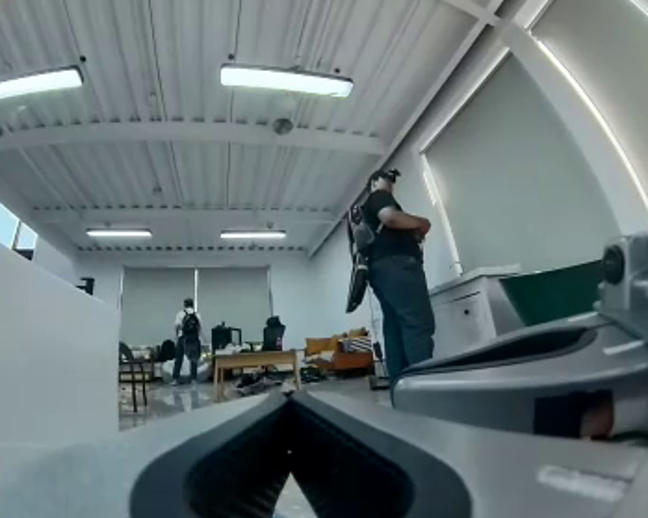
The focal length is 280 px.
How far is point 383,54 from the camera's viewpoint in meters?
2.538

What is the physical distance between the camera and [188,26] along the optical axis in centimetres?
183.5

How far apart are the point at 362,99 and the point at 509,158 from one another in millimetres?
1712

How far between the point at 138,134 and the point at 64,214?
257.4 centimetres

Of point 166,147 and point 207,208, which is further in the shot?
point 207,208

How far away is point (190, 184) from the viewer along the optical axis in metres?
3.763

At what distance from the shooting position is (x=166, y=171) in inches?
133.96

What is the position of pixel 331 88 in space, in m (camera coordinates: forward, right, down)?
(2.337, 0.103, -1.554)

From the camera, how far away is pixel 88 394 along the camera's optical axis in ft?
1.807

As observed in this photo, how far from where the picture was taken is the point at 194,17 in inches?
69.84

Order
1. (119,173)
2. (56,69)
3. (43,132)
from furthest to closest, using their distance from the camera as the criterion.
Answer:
(119,173)
(43,132)
(56,69)

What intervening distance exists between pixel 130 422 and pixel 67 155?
3.427m

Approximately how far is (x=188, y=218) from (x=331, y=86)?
3.209 m

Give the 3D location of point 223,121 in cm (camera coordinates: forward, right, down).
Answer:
(290.9, -112.3, -161.2)

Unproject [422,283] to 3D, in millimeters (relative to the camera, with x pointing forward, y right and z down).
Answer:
(1830, 651, 157)

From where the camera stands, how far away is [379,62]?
8.569ft

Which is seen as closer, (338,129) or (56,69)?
(56,69)

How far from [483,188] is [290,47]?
89.39 inches

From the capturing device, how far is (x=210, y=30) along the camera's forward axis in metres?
1.933

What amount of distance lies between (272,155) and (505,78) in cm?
280.8

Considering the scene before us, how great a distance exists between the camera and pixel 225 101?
8.758 feet

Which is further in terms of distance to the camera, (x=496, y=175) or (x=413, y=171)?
(x=413, y=171)

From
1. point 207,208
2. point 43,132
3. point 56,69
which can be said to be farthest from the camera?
point 207,208
